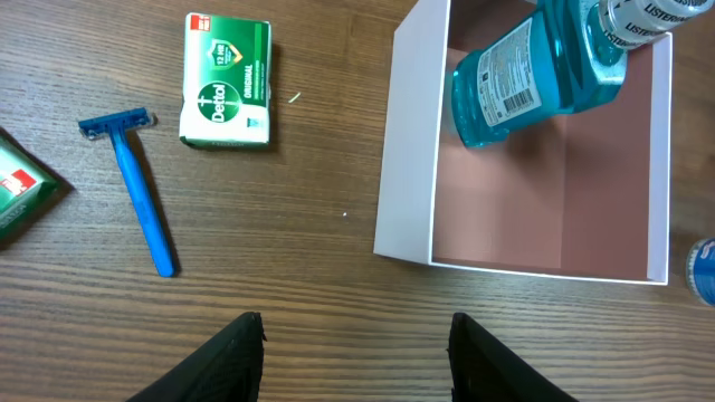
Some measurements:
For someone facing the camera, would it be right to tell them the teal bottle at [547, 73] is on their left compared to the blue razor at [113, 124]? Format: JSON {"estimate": "yes"}
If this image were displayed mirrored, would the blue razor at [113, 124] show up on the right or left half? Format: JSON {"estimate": "right"}
